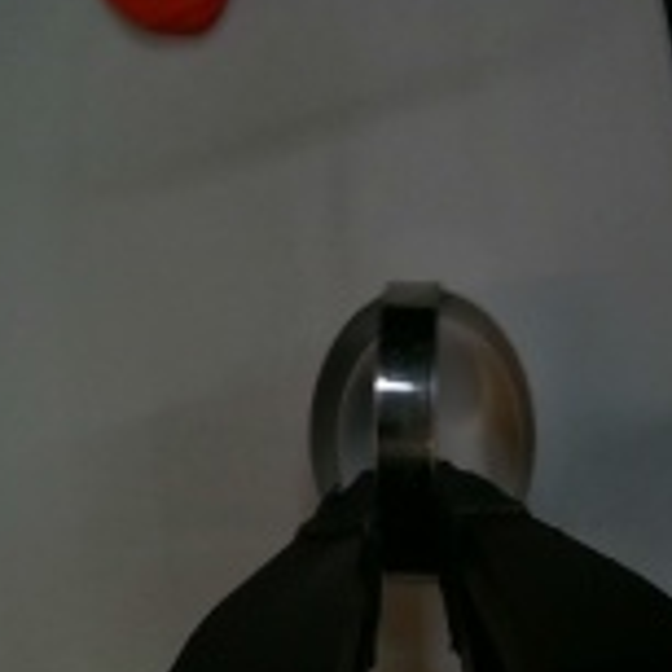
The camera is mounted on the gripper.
Question: What is the direct line distance between the point at (643,24) and the point at (217,647), in centimetres? Tell me briefly.
Answer: Estimated: 19.9cm.

Question: How far off is the point at (116,226) from whoever took this picture, in centimetres? Answer in a sentence.
Answer: Its depth is about 23.6cm.

Question: Please tell me the depth of the point at (603,669) as seen from the camera. Give it in centimetres. Answer in a sentence.
Answer: I'd say 7.1cm.

Question: From where this photo was taken, how far away is the point at (164,90), in centimetres? Tell me briefly.
Answer: Roughly 23.8cm.

Question: Which one is less deep in the scene, the point at (643,24) or the point at (2,68)? Tell me briefly.
Answer: The point at (643,24), by the look of it.

Question: Depth reading at the point at (217,647), in centimetres? Tell me briefly.
Answer: About 8.0cm.

